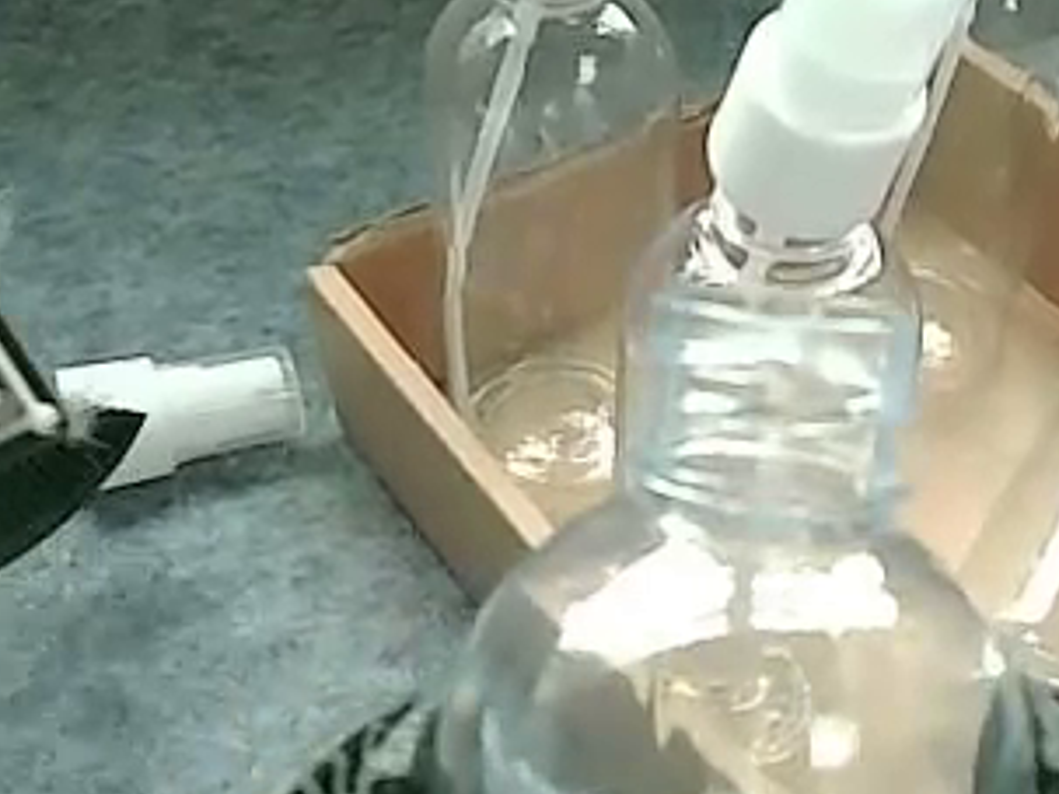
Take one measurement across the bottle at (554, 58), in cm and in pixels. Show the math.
Physical size ≈ 3.9 cm
Opposite edges: (427, 50), (675, 66)
Size in the image = √((675 - 427)² + (66 - 50)²) = 249 px
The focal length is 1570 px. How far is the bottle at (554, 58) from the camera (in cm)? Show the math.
Depth = focal length · physical size / size in the image = 1570 · 3.9 / 249 = 24.6 cm
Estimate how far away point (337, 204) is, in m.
0.36
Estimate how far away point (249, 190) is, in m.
0.36
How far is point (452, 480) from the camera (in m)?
0.26
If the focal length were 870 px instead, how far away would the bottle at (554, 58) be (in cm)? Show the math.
Depth = focal length · physical size / size in the image = 870 · 3.9 / 249 = 13.6 cm
